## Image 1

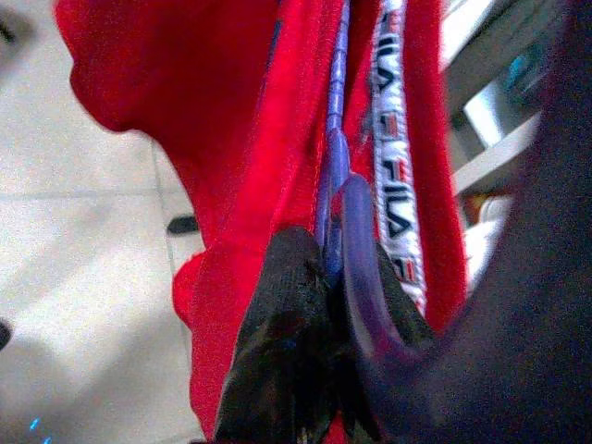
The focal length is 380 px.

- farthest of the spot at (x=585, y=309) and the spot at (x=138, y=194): The spot at (x=138, y=194).
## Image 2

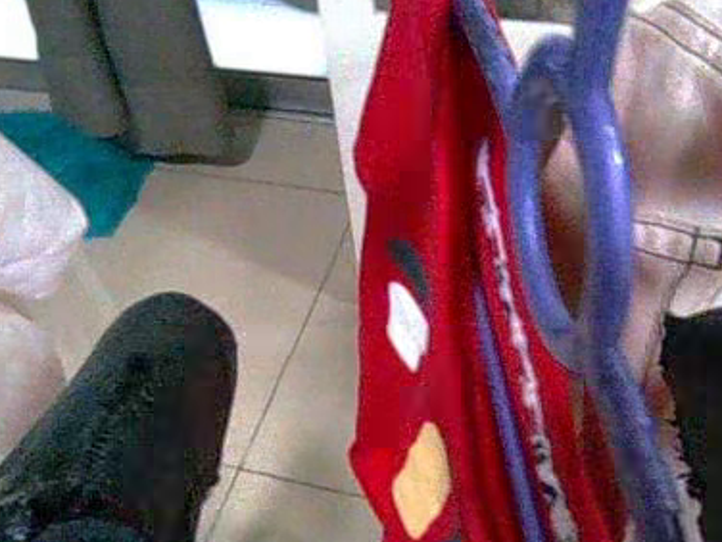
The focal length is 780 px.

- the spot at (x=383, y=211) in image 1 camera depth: 10.8 centimetres.
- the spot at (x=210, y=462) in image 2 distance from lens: 9.0 centimetres.
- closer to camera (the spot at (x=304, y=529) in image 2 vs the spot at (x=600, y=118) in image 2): The spot at (x=600, y=118) in image 2.
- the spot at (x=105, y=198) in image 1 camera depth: 82.4 centimetres.
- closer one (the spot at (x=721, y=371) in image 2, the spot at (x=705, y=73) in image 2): The spot at (x=721, y=371) in image 2.
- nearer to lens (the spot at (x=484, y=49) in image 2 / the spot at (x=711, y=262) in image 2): The spot at (x=484, y=49) in image 2.
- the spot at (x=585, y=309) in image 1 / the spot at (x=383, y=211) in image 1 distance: 6.4 centimetres.
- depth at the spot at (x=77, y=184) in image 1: 81.4 centimetres.
